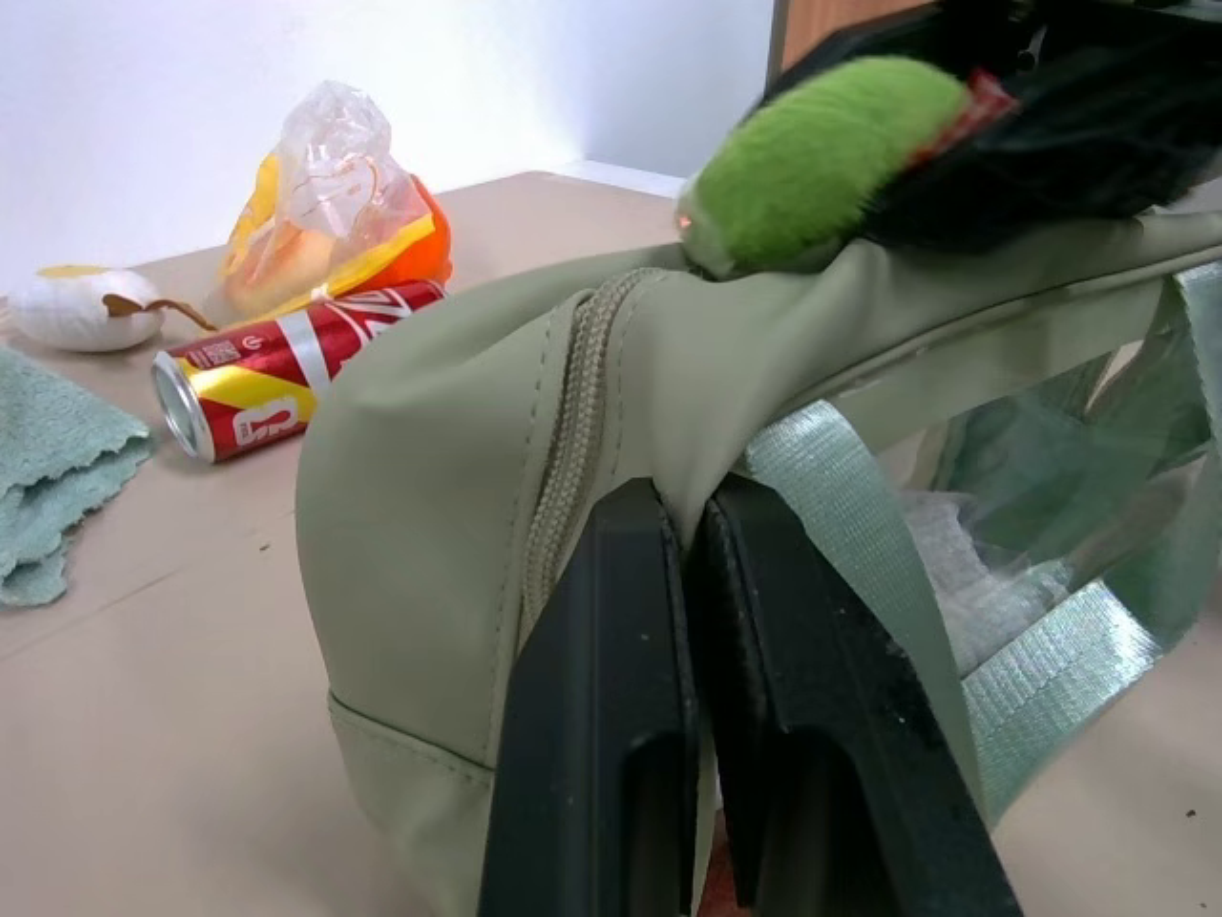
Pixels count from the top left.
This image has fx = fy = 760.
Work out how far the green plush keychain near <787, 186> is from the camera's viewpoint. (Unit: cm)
About 11.6cm.
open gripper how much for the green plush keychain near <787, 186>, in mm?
Around 22mm across.
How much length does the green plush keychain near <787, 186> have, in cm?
I'd say 4.5cm.
